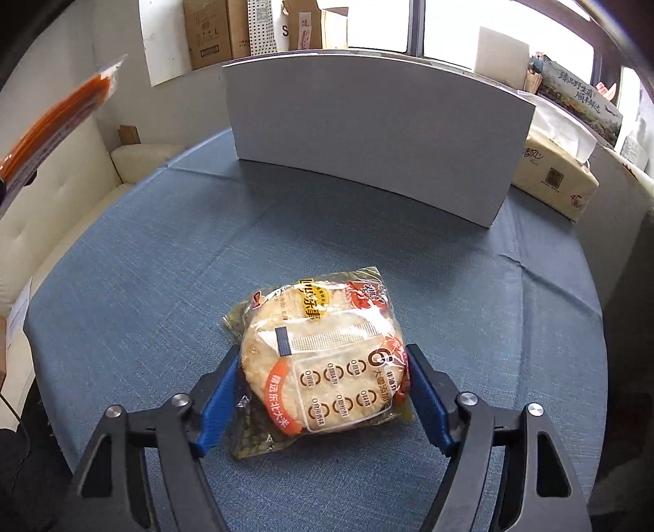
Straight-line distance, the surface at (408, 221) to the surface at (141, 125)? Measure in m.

1.121 metres

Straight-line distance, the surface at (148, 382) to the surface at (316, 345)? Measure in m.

0.104 metres

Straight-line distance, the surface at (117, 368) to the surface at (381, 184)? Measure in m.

0.253 metres

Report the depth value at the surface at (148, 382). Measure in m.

0.112 metres

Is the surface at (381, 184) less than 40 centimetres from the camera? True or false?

true

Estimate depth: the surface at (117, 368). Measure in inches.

4.5 inches

